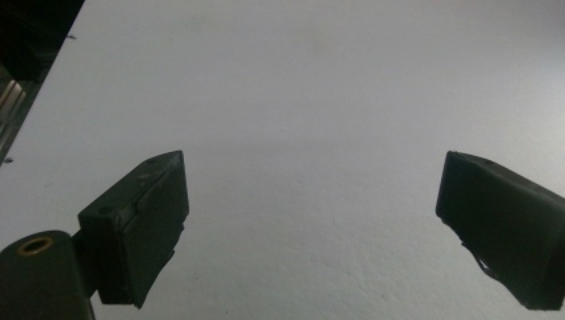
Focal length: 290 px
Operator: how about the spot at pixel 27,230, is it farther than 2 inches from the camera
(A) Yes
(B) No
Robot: A
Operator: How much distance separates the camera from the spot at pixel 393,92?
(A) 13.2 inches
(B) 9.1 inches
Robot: B
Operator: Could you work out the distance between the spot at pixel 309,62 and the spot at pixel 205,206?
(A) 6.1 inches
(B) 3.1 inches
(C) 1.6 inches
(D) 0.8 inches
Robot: A
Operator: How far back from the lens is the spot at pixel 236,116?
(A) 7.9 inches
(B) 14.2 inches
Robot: A
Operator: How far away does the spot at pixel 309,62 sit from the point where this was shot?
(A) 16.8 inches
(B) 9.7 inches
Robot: B
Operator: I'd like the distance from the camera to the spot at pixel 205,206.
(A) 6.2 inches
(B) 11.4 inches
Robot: A
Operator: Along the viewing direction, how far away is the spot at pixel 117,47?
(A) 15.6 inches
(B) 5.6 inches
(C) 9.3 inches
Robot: C
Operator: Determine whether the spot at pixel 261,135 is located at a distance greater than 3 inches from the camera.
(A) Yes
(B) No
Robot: A
